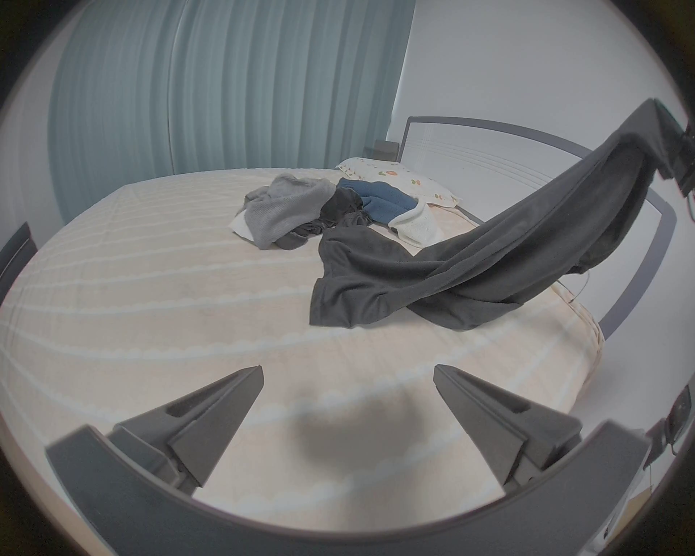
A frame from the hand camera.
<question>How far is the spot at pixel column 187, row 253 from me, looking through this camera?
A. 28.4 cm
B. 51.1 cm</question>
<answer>A</answer>
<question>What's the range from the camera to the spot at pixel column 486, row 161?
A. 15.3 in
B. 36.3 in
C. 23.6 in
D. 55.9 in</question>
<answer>C</answer>
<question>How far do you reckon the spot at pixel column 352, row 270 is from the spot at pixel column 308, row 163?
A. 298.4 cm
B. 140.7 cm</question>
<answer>B</answer>
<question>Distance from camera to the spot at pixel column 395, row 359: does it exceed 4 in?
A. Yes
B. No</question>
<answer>A</answer>
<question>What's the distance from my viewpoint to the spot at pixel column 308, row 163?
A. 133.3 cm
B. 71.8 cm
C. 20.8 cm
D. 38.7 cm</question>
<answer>A</answer>
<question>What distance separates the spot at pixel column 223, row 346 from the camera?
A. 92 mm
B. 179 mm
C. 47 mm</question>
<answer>B</answer>
